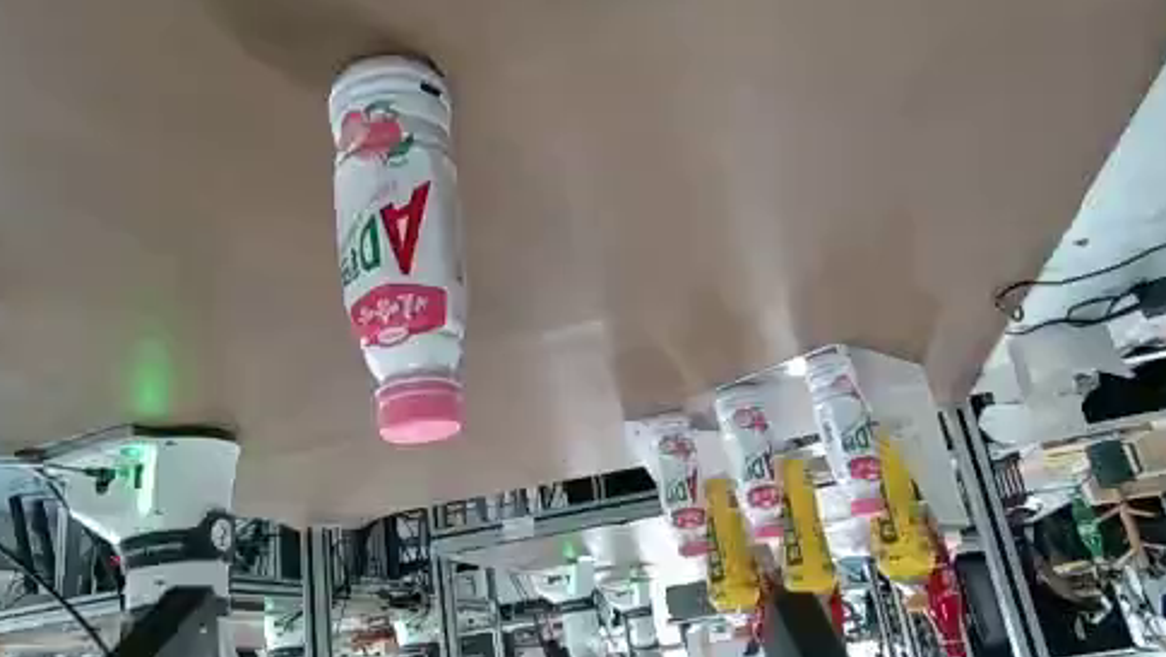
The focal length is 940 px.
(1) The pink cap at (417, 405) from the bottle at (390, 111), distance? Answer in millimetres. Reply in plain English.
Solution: Going straight from the pink cap at (417, 405) to the bottle at (390, 111) covers 154 millimetres.
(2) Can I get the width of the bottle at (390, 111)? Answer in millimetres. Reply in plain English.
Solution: From the image, the width of the bottle at (390, 111) is estimated at 60 millimetres.
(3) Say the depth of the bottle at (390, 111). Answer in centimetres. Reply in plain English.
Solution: In this image, the depth of the bottle at (390, 111) is roughly 48.2 centimetres.
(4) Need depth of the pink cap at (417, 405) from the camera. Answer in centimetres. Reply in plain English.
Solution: The pink cap at (417, 405) has a depth from the camera of 44.2 centimetres.
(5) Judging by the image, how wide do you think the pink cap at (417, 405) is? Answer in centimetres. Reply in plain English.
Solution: The pink cap at (417, 405) has a width of 4.0 centimetres.
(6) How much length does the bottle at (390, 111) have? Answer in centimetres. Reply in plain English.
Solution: The longest visible dimension of the bottle at (390, 111) is 20.1 centimetres.
